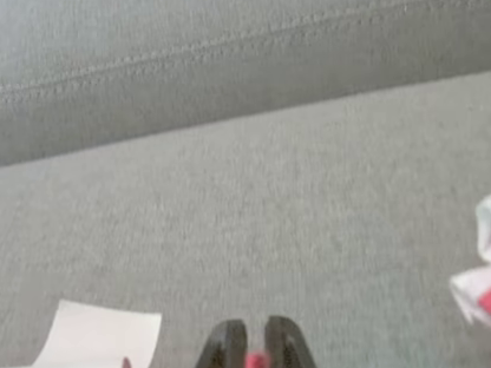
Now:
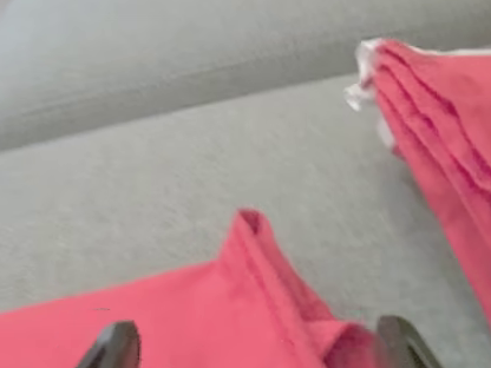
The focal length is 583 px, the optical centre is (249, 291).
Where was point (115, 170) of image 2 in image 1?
[113, 285]
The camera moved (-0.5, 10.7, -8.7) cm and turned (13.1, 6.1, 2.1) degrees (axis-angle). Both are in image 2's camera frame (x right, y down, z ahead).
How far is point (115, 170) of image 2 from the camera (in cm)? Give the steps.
Same point in image 1: (113, 285)
Lens distortion: small
Without the rotation = (113, 285) rotated by (-13.1, -6.1, -2.1) degrees = (43, 429)
Parallax in y = 429 - 170 = 259 px
Pixels from centre = 429 - 291 = 138 px
Depth = (focal length · move down - pixels from centre · move ahead) / parallax = (583 · 10.7 - 138 · (-8.7)) / 259 = (6238.1 - (-1200.6)) / 259 = 7438.7 / 259 = 28.7 cm
